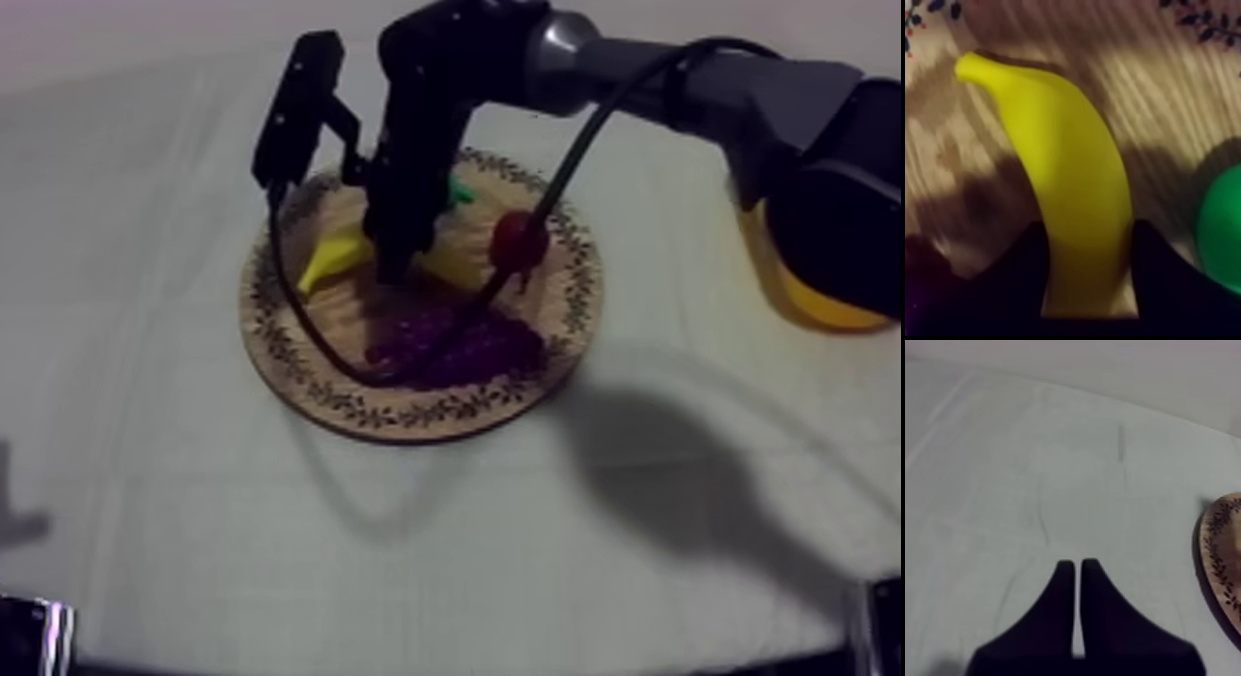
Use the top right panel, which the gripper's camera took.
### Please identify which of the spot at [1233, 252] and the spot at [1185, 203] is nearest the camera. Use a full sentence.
Between the spot at [1185, 203] and the spot at [1233, 252], the nearer to the camera turns out to be the spot at [1233, 252].

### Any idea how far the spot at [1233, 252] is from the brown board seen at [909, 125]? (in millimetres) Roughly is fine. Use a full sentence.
A string stretched from the spot at [1233, 252] to the brown board seen at [909, 125] would measure 146 mm.

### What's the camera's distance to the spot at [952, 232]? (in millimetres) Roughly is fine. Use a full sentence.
From the lens, the spot at [952, 232] is about 157 mm away.

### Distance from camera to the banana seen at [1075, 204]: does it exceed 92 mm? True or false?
True.

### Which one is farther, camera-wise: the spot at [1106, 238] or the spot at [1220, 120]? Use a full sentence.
Between the spot at [1106, 238] and the spot at [1220, 120], the object deeper in the scene is the spot at [1220, 120].

